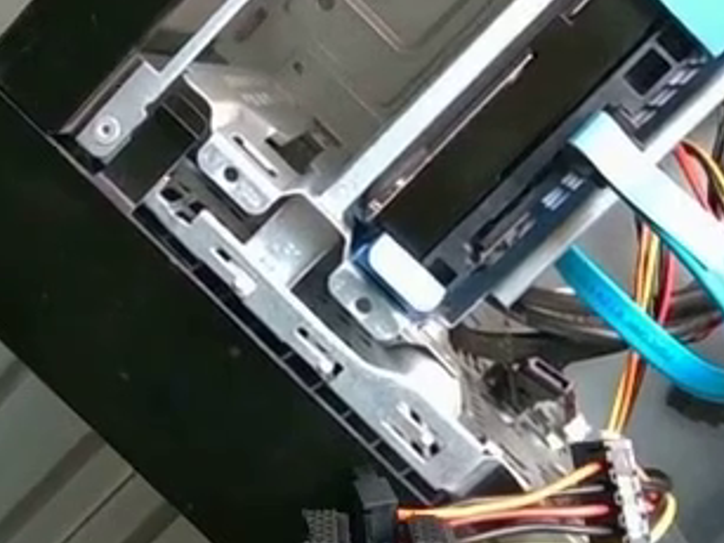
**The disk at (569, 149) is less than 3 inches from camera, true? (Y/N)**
N

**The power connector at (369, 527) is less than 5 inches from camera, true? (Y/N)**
N

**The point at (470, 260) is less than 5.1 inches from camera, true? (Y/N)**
N

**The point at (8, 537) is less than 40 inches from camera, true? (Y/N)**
Y

